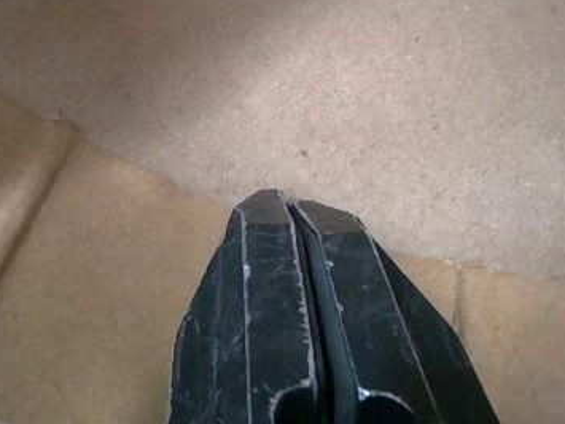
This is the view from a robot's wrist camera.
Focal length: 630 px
What's the camera depth reading for the spot at x=132, y=284?
[A] 2.7cm [B] 5.3cm [C] 1.4cm [D] 10.1cm

[D]

what's the real distance the spot at x=86, y=257 to the paper near x=452, y=82
[A] 8.8cm [B] 5.4cm

[A]

What's the camera's distance to the paper near x=452, y=82?
[A] 9.8cm [B] 14.1cm

[B]

Under 6cm from the camera, the spot at x=10, y=153?
[A] No [B] Yes

[A]

Which is nearer in depth, the spot at x=72, y=129 or the spot at x=352, y=423?
[A] the spot at x=352, y=423 [B] the spot at x=72, y=129

[A]

Does the spot at x=35, y=413 lie beyond 20cm of the camera?
[A] Yes [B] No

[B]

Work out how far the spot at x=86, y=257 is from the camera's viewpoint.
[A] 17.3cm [B] 6.0cm [C] 29.4cm [D] 10.2cm

[D]

What's the depth of the spot at x=296, y=195 in this frame?
[A] 11.9cm [B] 18.4cm

[A]

